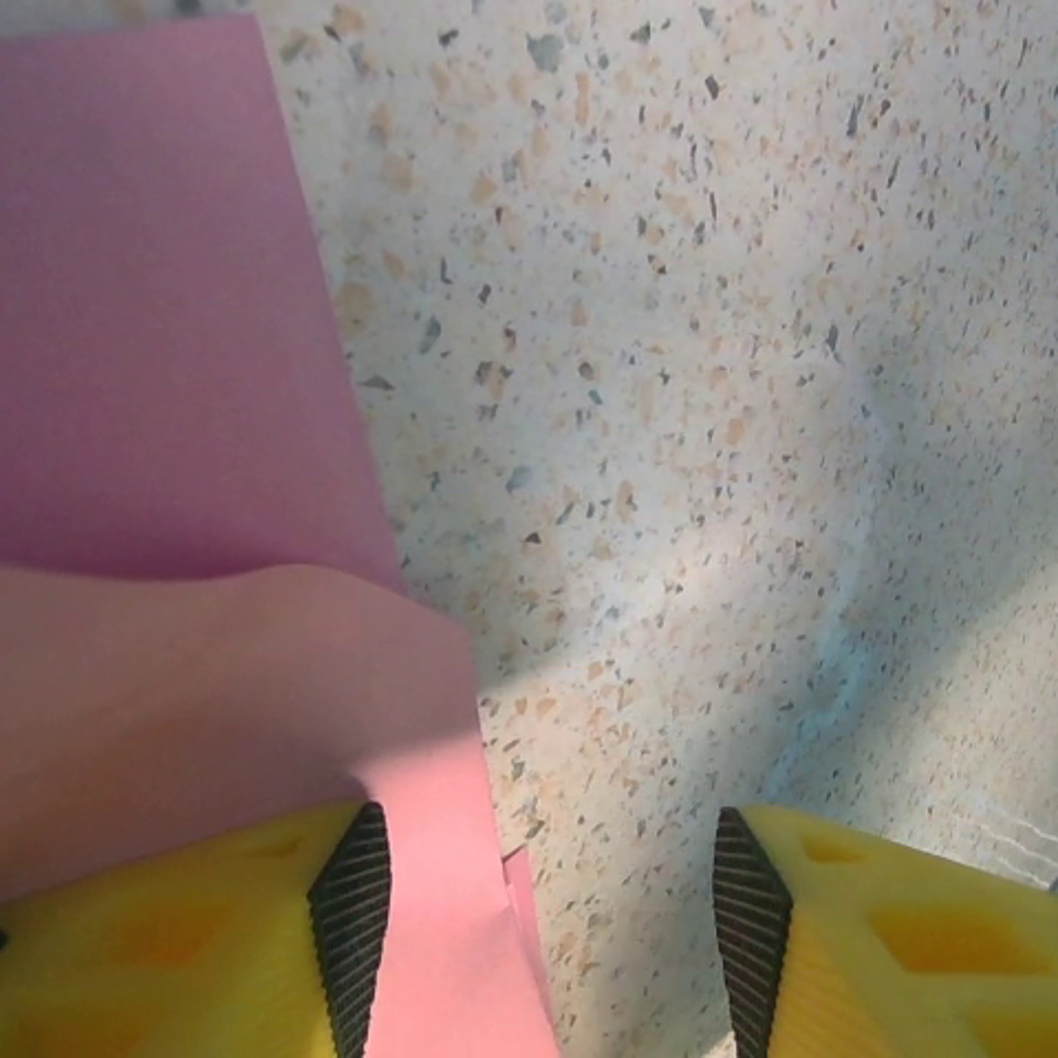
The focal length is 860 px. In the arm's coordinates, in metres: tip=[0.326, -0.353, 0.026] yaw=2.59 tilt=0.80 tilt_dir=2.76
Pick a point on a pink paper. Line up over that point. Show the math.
Pink paper: at (76, 331)
Where the gripper would land: (458, 781)
Error right in the picture ≈ -0.033 m
Error up in the picture ≈ 0.056 m
Picture right, in the arm's axes = (cos(yaw), sin(yaw)) = (cos(2.59), sin(2.59)) = (-0.852, 0.524)
Picture up, in the arm's axes = (-sin(yaw), cos(yaw)) = (-0.524, -0.852)
Move = error right × picture right + error up × picture up = -0.033 × (-0.852, 0.524) + 0.056 × (-0.524, -0.852) = (-0.001, -0.065) m
Target = tip + move = (0.326, -0.353) + (-0.001, -0.065) = (0.325, -0.418) m
Length of the move = √((-0.001)² + (-0.065)²) = 0.065 m
Lined up before the move (within 0.02 m)? 0.065 ≥ 0.02, so no
